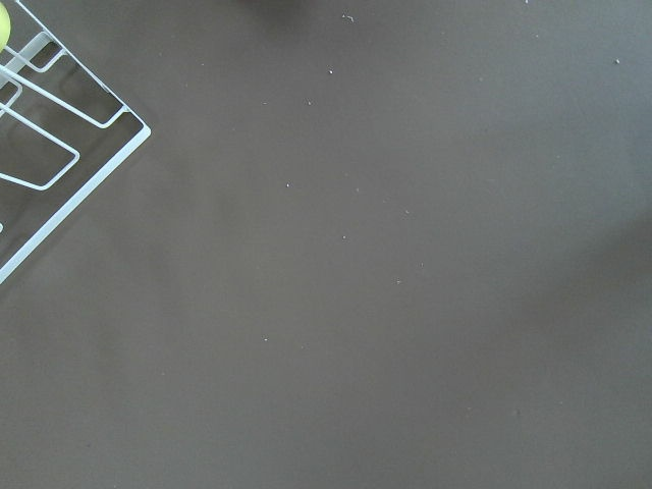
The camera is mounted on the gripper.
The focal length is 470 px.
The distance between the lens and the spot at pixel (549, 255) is 406 mm.
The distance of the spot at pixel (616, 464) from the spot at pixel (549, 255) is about 178 mm.
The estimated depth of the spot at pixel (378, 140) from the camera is 417 mm.
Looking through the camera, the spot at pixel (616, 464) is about 386 mm away.
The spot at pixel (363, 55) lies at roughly 426 mm from the camera.
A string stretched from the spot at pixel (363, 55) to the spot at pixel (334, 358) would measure 268 mm.
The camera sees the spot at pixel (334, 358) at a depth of 393 mm.
